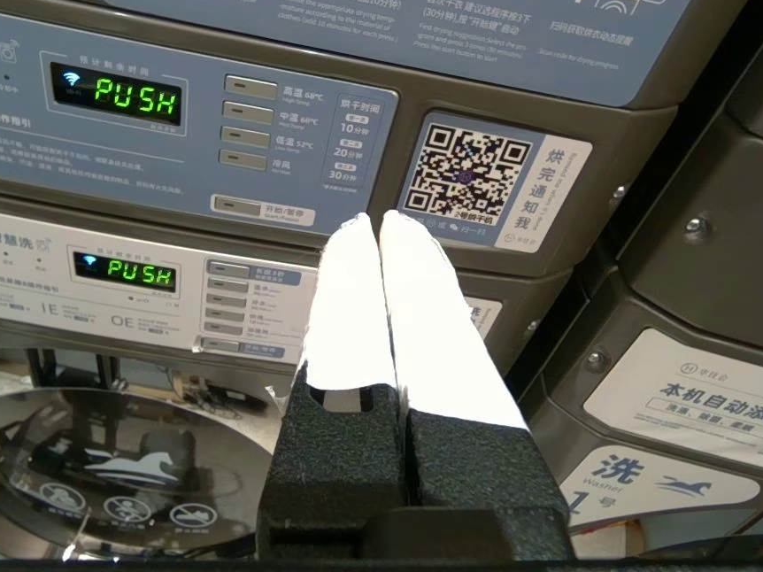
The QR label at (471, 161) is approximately 6 centimeters in width.
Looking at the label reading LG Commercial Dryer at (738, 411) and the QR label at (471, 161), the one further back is the label reading LG Commercial Dryer.
